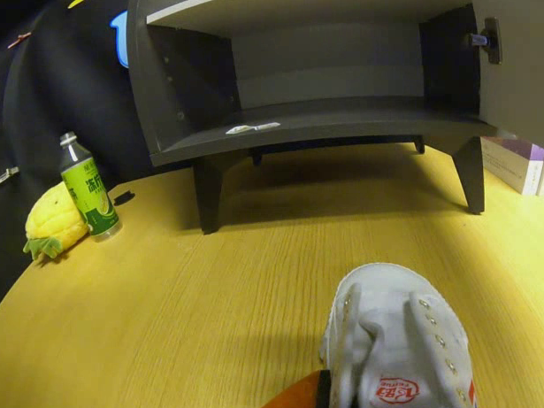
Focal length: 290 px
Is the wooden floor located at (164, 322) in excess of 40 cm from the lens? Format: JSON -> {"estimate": false}
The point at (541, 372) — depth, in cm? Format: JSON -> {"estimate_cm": 9.5}
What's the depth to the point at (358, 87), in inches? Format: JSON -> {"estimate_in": 18.0}
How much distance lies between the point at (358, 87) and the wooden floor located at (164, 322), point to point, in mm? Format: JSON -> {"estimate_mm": 484}
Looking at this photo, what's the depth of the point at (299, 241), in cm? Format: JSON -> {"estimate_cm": 30.0}
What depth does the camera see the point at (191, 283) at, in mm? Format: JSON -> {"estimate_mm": 269}
